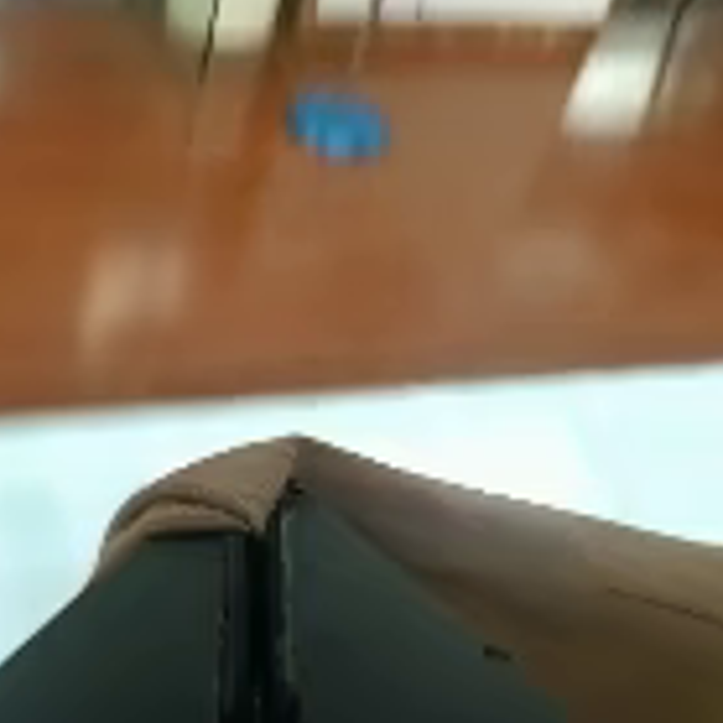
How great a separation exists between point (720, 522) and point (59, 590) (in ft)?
1.693

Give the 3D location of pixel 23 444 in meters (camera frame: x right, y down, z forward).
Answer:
(-0.240, 0.059, 0.877)

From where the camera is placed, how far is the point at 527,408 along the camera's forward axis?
1043 mm

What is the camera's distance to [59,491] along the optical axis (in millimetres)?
852

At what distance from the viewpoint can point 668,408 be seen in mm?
1089

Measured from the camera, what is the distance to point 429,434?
0.991 m

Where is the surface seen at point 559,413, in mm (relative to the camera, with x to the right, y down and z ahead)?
(163, 43, 1049)

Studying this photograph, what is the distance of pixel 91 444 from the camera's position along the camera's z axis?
0.893m

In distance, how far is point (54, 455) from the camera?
0.876m

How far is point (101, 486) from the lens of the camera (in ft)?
2.843

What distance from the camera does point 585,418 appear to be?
105.0 cm

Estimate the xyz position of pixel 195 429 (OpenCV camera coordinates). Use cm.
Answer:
(-12.5, 5.1, 93.2)

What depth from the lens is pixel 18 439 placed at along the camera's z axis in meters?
0.878
